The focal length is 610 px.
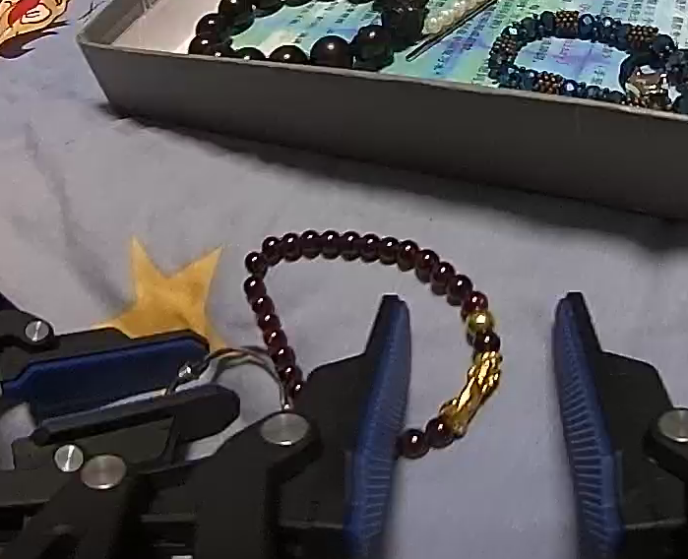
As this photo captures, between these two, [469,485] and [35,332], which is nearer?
[469,485]

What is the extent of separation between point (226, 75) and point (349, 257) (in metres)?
0.063

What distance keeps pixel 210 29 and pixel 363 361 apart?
0.548ft

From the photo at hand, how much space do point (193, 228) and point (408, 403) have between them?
0.276 ft

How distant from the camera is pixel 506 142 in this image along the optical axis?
5.11 inches

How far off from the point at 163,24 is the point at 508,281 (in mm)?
187

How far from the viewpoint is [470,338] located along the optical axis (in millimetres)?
127

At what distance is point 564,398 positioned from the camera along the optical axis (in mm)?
107

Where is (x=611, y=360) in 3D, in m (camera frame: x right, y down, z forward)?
(0.044, 0.015, 0.094)

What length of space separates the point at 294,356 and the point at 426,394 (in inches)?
1.32

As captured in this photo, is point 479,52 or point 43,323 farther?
point 479,52

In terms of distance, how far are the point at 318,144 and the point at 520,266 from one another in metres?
0.069

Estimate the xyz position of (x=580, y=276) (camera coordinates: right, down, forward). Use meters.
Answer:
(0.052, 0.000, 0.126)

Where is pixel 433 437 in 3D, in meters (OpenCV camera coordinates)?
(0.017, 0.032, 0.117)

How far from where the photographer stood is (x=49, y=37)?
0.932 feet

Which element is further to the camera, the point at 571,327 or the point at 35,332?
the point at 35,332

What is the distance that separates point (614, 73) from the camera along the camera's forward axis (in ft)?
0.514

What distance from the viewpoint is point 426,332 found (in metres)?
0.133

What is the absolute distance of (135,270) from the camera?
174mm

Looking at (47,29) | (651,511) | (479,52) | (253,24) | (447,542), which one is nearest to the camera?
(651,511)

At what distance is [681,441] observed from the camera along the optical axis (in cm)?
7.1

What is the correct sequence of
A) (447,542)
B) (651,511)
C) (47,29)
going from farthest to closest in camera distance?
(47,29), (447,542), (651,511)

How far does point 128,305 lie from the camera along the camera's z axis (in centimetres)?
16.8
